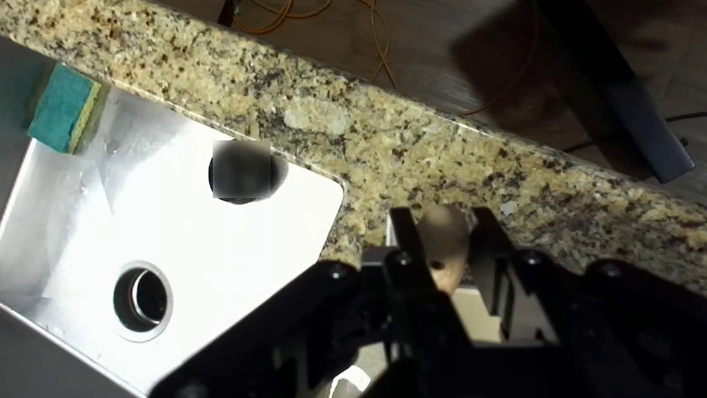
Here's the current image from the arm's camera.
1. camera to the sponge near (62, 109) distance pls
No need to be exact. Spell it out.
six hundred sixty-eight millimetres
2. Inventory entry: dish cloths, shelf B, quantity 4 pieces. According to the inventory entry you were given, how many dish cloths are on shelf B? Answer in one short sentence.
The entry lists 4 pieces.
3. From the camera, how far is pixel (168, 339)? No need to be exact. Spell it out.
six hundred forty-eight millimetres
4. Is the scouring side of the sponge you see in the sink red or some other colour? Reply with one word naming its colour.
Teal
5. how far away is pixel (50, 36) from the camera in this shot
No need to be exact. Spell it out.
five hundred five millimetres
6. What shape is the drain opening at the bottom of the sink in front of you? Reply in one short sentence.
The drain opening is round.
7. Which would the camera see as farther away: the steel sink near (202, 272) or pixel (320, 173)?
the steel sink near (202, 272)
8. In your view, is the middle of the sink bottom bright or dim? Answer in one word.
Bright
